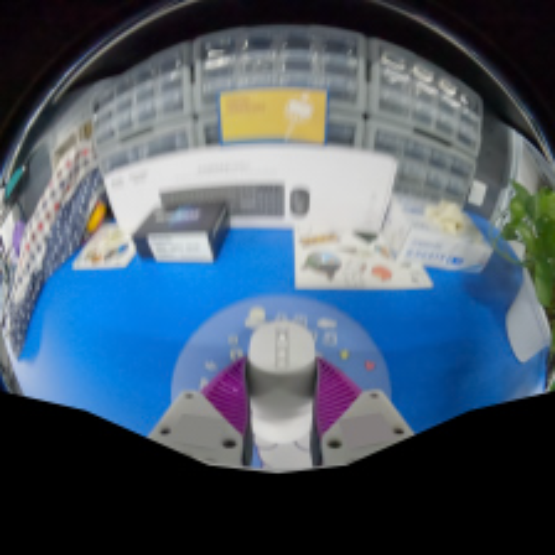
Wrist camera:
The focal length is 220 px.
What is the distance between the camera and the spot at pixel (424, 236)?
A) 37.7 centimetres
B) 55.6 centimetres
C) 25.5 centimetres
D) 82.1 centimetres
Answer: C
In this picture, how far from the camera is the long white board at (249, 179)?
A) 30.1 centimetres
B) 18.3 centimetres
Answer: A
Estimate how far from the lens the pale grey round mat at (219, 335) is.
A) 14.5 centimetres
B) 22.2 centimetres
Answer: B
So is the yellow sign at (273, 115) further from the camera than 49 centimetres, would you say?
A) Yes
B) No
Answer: B
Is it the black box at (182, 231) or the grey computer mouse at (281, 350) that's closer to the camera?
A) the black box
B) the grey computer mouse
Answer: B
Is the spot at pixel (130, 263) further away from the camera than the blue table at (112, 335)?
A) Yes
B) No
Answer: A
